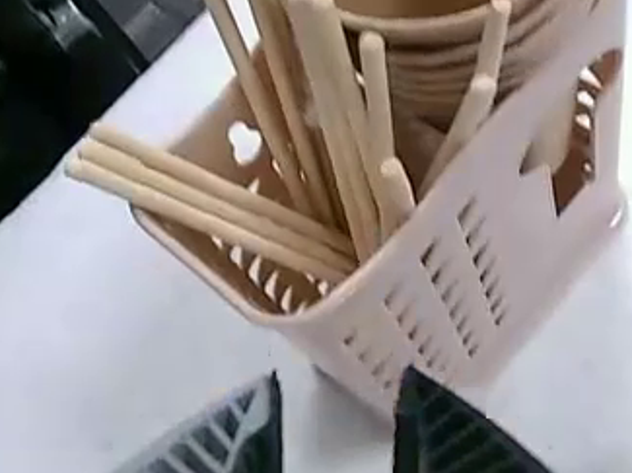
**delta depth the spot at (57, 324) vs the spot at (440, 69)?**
21.7 cm

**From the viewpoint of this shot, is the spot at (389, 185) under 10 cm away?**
No

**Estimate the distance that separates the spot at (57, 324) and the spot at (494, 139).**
27.6 cm

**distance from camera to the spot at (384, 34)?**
20.6 cm

